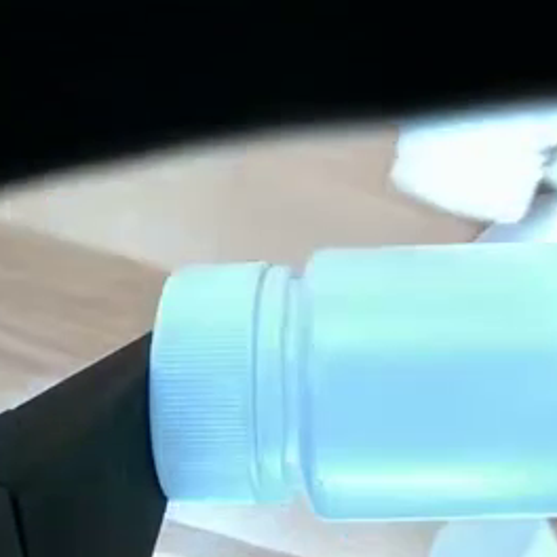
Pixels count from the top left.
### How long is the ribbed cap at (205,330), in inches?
~1.2 inches

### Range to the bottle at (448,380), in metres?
~0.084 metres

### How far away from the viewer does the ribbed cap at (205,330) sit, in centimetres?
~8.8 centimetres

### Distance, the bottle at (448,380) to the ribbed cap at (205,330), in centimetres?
~3.1 centimetres

